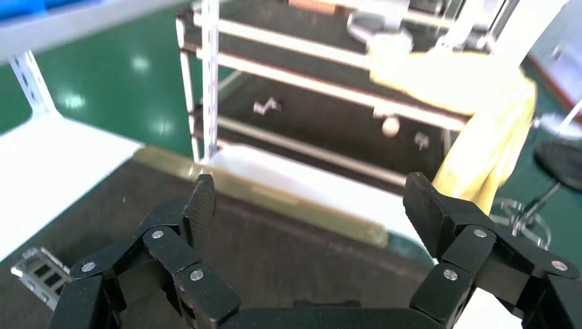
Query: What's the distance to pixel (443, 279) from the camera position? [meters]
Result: Around 0.082 m.
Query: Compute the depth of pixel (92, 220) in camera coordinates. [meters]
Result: The depth is 0.401 m.
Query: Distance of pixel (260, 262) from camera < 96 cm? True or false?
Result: True
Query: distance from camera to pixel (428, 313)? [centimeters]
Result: Estimated at 7.2 cm.
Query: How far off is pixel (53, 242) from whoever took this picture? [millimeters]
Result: 370 mm, roughly.
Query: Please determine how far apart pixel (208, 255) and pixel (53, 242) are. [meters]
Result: Just about 0.190 m.
